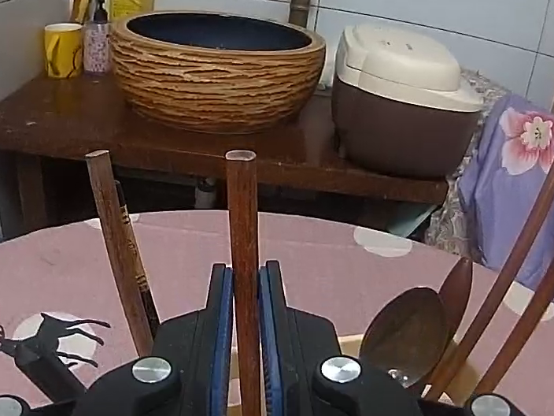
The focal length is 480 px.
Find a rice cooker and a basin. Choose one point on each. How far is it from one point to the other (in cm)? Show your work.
Rice cooker: at (404, 103), depth ≈ 63.4 cm
Basin: at (198, 71), depth ≈ 69.1 cm
Offset across the image ≈ 28.9 cm
Depth offset = 69.1 - 63.4 = 5.7 cm
Distance = √(offset across the image² + depth offset²) = √(28.9² + 5.7²) = 29.5 cm
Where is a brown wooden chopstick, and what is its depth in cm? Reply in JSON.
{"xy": [242, 163], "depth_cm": 11.2}
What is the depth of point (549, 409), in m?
0.316
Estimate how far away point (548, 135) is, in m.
0.676
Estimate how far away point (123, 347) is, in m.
0.360
